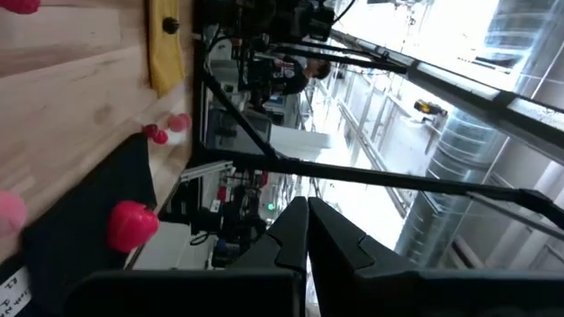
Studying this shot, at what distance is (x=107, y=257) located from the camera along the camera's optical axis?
1.158 ft

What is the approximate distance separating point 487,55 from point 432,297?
108.42 inches

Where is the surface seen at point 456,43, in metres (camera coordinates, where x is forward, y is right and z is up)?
(2.775, 1.682, 1.105)

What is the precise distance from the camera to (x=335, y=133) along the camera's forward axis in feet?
14.331

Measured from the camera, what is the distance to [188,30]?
0.616 metres

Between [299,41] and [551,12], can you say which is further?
[551,12]

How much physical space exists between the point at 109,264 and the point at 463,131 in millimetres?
2416

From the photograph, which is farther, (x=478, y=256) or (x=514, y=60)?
(x=478, y=256)

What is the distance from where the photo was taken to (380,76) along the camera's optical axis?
12.809 ft

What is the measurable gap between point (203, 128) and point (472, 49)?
2.559 m

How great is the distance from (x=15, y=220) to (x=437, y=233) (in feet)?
8.671

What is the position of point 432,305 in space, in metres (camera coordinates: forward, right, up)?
(0.036, 0.019, -0.018)

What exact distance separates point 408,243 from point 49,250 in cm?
289.3

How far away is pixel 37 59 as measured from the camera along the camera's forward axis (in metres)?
0.229

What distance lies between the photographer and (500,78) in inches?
81.47

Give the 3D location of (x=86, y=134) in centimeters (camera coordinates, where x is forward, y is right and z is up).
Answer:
(30.6, -20.5, 2.5)

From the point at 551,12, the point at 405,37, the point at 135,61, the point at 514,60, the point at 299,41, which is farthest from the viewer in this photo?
the point at 405,37

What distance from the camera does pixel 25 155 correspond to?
23.1 centimetres

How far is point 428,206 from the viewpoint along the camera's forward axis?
2413mm

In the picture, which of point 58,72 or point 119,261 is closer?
point 58,72

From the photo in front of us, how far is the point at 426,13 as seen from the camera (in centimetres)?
323.7

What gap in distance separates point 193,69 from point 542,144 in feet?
5.182

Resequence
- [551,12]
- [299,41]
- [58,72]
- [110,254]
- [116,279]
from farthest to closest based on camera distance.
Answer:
1. [551,12]
2. [299,41]
3. [110,254]
4. [58,72]
5. [116,279]
